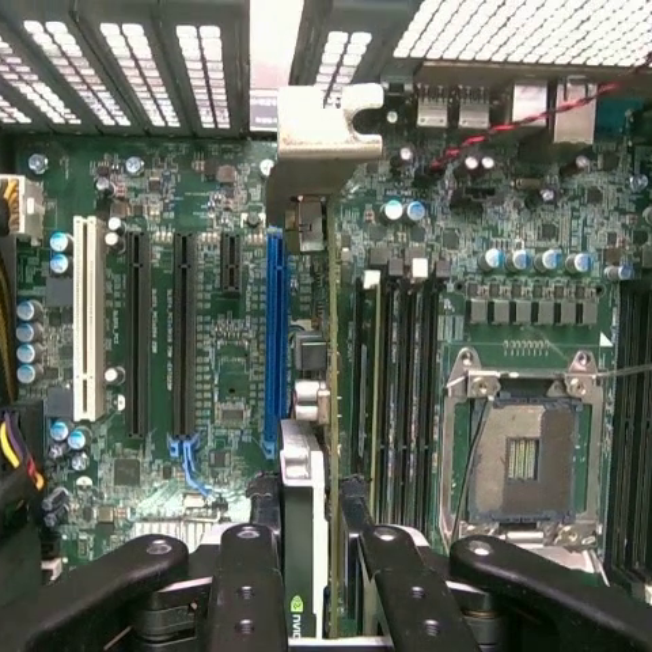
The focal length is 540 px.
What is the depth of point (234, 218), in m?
0.237
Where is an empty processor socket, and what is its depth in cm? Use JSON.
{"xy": [518, 455], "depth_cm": 24.7}
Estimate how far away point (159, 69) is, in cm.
16.6
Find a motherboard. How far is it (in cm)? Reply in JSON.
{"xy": [209, 382], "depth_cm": 24.0}
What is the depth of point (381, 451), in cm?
24.3
